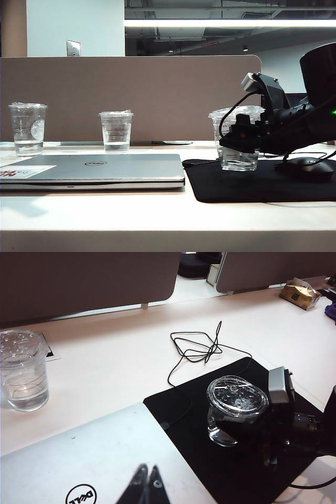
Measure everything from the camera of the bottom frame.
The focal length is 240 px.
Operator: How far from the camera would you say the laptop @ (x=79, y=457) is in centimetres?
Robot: around 37.2 cm
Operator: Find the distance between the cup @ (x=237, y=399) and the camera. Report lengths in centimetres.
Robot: around 38.5 cm
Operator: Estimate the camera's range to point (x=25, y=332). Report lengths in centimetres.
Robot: around 39.5 cm
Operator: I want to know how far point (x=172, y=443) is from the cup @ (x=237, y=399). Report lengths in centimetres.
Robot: around 13.7 cm
